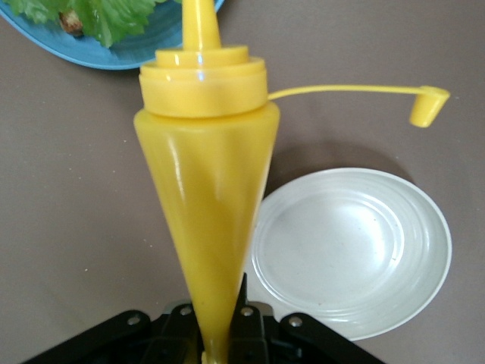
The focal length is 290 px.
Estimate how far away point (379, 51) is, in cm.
22.5
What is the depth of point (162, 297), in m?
0.34
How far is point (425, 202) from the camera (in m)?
0.24
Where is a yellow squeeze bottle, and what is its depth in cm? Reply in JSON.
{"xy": [206, 125], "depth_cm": 8.7}
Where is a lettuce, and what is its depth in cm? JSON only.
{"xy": [108, 20], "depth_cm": 19.5}
